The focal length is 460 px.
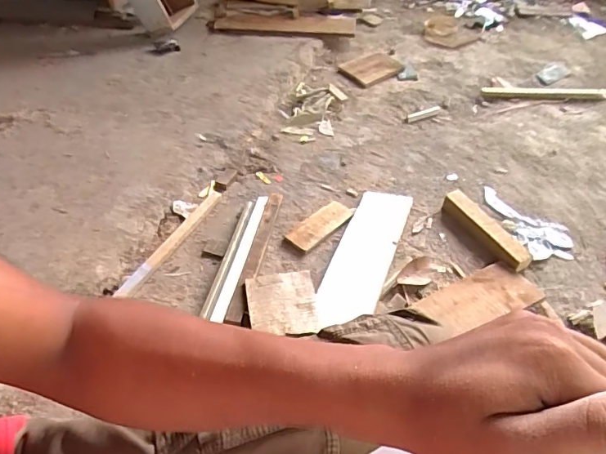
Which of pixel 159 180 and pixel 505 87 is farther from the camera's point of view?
pixel 505 87

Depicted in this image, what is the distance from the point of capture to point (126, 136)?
130.6 cm

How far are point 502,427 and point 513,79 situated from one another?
160.8 cm

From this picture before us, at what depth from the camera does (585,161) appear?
1.230 meters

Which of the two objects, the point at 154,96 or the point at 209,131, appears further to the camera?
the point at 154,96

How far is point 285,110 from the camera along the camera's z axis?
139.1 cm

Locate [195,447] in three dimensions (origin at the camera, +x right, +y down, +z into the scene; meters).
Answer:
(-0.079, 0.161, 0.338)

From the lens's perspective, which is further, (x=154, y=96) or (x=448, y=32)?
(x=448, y=32)

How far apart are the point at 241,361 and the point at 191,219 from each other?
2.718ft

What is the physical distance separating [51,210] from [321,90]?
80.6cm

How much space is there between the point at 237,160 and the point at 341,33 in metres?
0.799

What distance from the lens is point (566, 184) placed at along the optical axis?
1168mm

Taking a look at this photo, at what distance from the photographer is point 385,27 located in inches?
70.15

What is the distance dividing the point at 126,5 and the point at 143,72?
1.270 feet

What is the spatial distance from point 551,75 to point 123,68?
4.705 ft

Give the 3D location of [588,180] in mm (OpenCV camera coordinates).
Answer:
(745, -121, 1177)

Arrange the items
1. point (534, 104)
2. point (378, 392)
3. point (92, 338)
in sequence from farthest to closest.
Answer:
1. point (534, 104)
2. point (92, 338)
3. point (378, 392)

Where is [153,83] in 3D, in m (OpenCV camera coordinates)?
(-0.474, -0.456, 1.472)

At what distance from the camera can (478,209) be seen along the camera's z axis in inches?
41.83

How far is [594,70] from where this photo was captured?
1.563m

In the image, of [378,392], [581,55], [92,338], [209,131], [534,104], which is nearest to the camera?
[378,392]

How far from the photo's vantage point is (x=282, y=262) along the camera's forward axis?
0.988m

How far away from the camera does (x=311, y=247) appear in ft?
3.317
